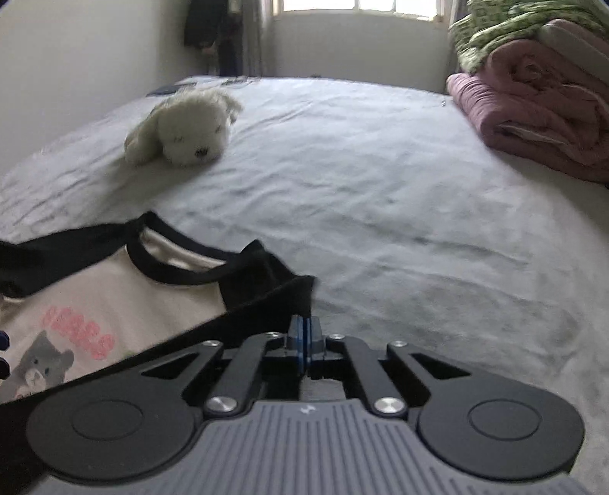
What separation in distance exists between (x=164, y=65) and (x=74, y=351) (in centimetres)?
239.3

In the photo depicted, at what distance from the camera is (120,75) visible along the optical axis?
1428 millimetres

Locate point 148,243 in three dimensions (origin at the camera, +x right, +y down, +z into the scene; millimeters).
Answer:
(-163, -5, 269)

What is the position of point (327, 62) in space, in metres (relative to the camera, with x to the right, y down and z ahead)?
(0.183, -1.484, 1.937)

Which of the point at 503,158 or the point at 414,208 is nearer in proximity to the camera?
the point at 414,208

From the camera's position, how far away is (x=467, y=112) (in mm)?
684

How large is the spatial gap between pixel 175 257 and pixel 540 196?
1.785 ft

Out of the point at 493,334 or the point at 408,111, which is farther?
the point at 408,111

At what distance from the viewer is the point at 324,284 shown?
237 millimetres

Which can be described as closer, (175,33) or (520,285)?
(520,285)

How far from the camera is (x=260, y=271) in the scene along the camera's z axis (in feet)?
0.741

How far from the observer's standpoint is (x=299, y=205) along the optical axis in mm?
329

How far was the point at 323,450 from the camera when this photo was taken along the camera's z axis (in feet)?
0.140

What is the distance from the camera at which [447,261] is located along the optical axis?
25.2 cm

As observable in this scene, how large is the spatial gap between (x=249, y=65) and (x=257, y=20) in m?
0.421

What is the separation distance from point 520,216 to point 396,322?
27.1cm

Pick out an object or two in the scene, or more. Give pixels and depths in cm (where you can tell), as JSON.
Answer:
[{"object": "black shoulder", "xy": [273, 290]}, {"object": "shirt", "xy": [182, 305], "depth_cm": 21.3}]

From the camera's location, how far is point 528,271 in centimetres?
23.4
